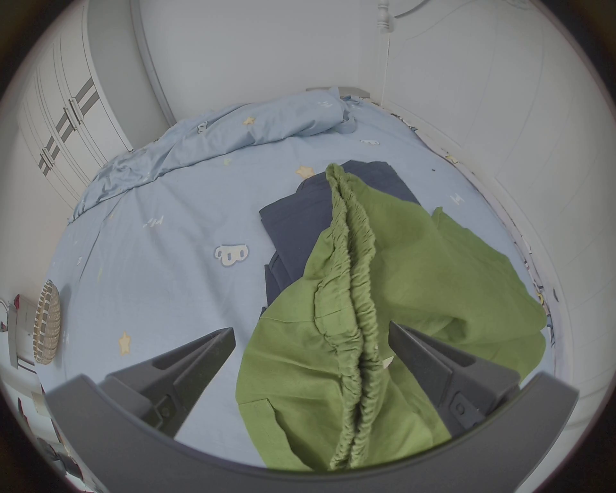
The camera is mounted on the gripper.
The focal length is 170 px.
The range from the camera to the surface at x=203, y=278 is 8 inches.
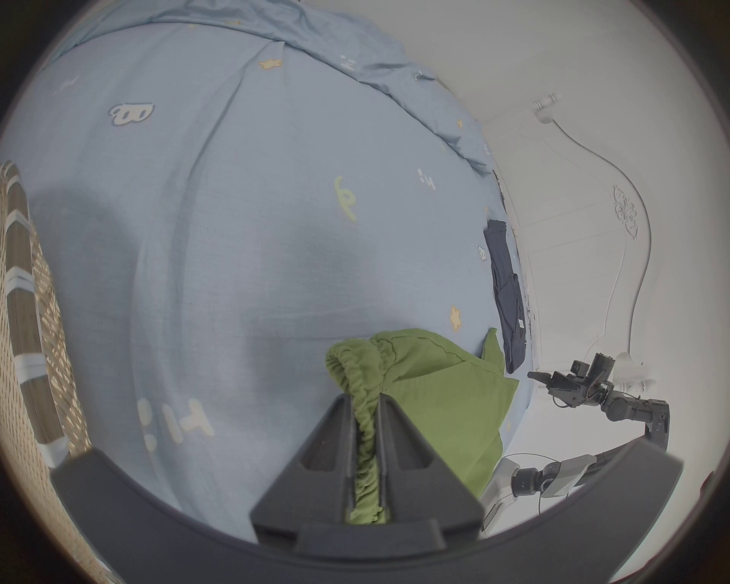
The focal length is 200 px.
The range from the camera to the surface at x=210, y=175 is 4 inches.
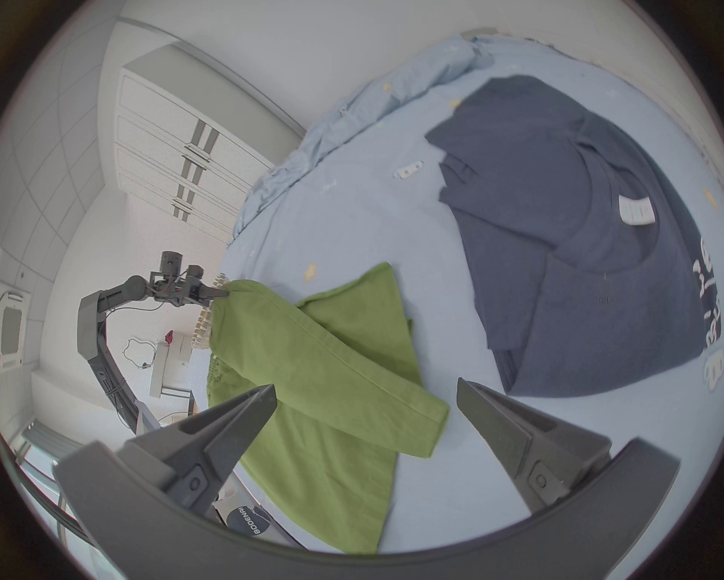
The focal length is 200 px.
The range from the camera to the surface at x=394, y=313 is 7 inches.
